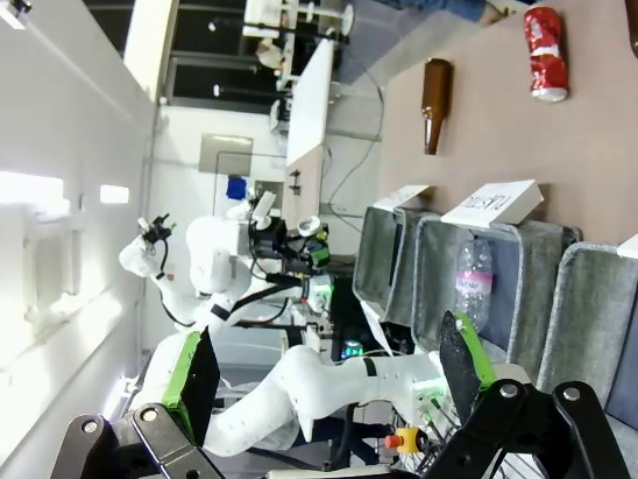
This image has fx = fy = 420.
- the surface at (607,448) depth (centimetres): 7
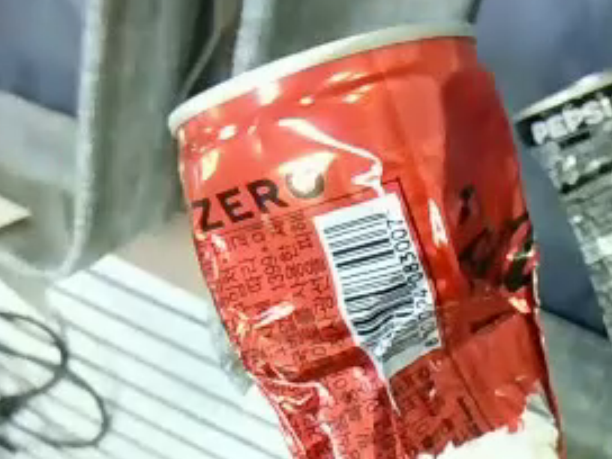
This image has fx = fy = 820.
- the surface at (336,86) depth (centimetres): 11
